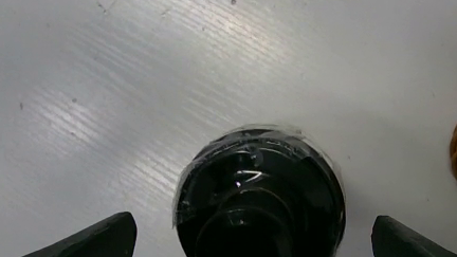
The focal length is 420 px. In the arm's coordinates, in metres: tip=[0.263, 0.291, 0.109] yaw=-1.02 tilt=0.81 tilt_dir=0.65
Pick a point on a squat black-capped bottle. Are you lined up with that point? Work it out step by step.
Squat black-capped bottle: at (259, 210)
Spot straight below the gripper: (251, 223)
Offset right in the image ~ 0.007 m
Offset up in the image ~ 0.010 m
Image right, in the arm's axes = (cos(yaw), sin(yaw)) = (cos(-1.02), sin(-1.02)) = (0.523, -0.852)
Image up, in the arm's axes = (-sin(yaw), cos(yaw)) = (0.852, 0.523)
Move = offset right * image right + offset up * image up = 0.007 * (0.523, -0.852) + 0.010 * (0.852, 0.523) = (0.012, -0.001) m
Target = tip + move = (0.263, 0.291) + (0.012, -0.001) = (0.275, 0.290) m
Distance to move = sqrt(0.012**2 + (-0.001)**2) = 0.012 m
Lined up (within 0.02 m)? 0.012 < 0.02, so yes
